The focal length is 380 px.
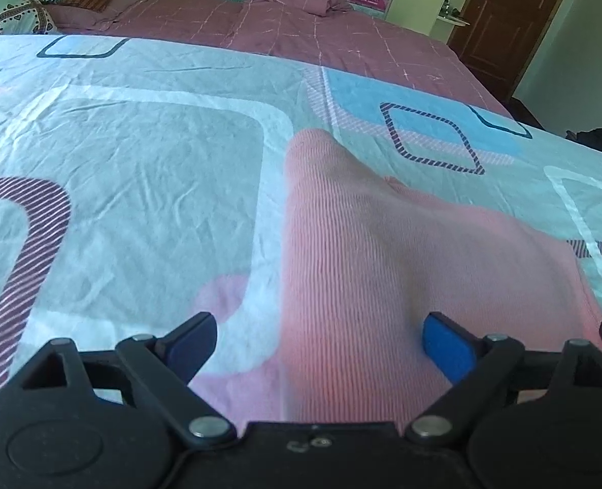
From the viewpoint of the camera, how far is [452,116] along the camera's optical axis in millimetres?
440

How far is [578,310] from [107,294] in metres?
0.306

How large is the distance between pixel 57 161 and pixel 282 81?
0.249 meters

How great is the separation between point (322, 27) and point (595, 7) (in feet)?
8.566

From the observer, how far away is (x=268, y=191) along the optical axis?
0.267m

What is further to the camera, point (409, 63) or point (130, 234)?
point (409, 63)

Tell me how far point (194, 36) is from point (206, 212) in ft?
3.820

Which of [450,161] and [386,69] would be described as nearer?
[450,161]

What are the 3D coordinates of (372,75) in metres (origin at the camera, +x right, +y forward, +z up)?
(0.212, 1.047, 0.510)

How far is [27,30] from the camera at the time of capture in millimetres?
778

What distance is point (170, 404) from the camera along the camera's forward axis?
6.7 cm

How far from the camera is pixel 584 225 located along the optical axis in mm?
350

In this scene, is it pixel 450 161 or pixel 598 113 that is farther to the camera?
pixel 598 113

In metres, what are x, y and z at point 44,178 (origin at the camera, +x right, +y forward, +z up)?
(-0.186, 0.224, 0.045)

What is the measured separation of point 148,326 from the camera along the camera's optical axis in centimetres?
18.2

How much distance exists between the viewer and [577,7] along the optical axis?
2.091 metres

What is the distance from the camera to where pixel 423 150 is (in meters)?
0.359
